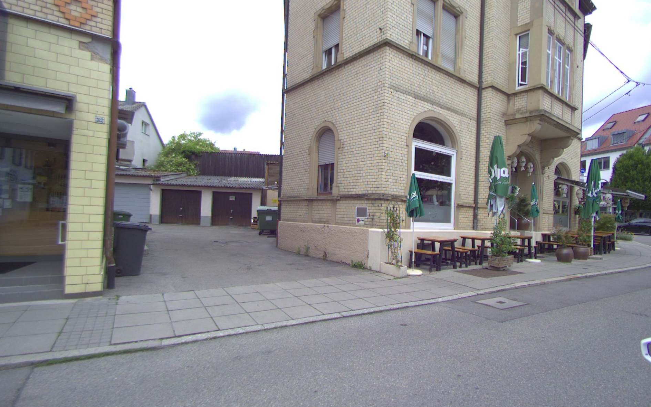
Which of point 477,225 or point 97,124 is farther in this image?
point 477,225

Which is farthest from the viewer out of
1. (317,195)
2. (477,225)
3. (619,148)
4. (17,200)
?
(619,148)

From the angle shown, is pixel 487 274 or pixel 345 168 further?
pixel 345 168

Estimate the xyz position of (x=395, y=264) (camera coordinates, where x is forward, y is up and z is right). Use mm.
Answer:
(7831, -1359, 1627)

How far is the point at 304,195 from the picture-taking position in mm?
10962

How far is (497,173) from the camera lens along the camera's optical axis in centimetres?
895

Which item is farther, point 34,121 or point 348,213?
point 348,213

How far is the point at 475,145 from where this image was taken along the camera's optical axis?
36.8ft

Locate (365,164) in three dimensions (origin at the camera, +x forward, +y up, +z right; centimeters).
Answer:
(894, 98, 106)

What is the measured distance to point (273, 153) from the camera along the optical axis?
2881 centimetres

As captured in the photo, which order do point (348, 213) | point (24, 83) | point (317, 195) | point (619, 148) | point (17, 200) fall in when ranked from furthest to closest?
point (619, 148) > point (317, 195) > point (348, 213) > point (17, 200) > point (24, 83)

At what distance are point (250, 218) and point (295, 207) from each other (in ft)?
33.7

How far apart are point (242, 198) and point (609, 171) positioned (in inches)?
1611

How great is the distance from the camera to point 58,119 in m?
5.29

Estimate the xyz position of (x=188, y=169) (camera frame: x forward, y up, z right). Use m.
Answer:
(27.40, 2.63, -11.03)

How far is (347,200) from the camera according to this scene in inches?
375

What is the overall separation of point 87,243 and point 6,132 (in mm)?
3035

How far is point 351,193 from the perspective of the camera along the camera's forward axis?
924 cm

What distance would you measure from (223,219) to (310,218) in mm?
12783

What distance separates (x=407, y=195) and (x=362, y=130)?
2.25 meters

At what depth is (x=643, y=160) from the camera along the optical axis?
116 ft

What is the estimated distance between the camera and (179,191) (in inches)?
863

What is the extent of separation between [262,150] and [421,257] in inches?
851
